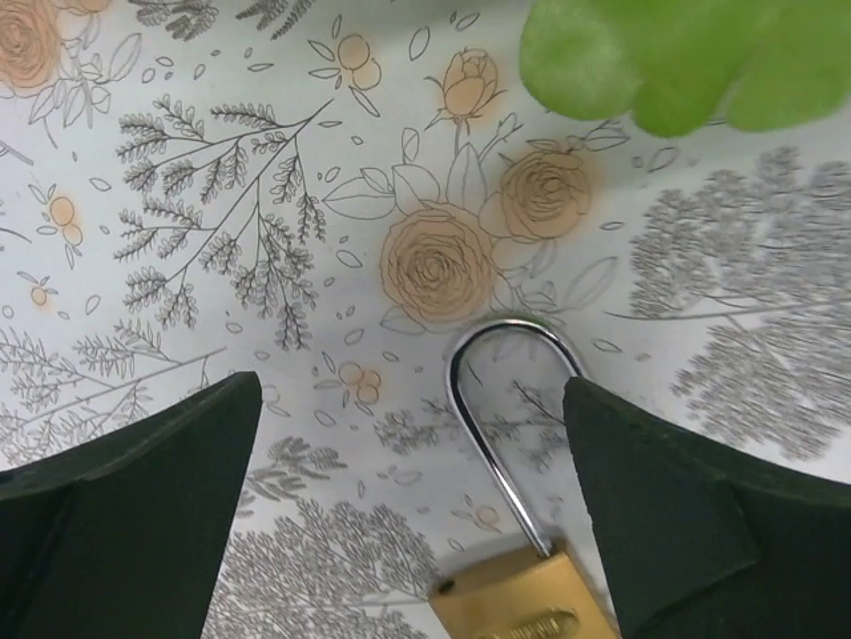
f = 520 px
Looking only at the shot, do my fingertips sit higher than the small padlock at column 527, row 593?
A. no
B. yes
B.
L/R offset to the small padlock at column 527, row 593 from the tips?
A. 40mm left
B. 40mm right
B.
